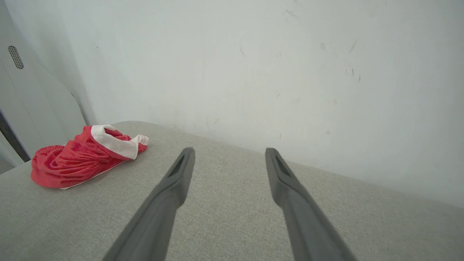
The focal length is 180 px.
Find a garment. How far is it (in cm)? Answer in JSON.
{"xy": [79, 158], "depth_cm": 31.7}
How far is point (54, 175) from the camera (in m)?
0.30
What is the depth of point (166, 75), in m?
0.65
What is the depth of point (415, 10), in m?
0.32
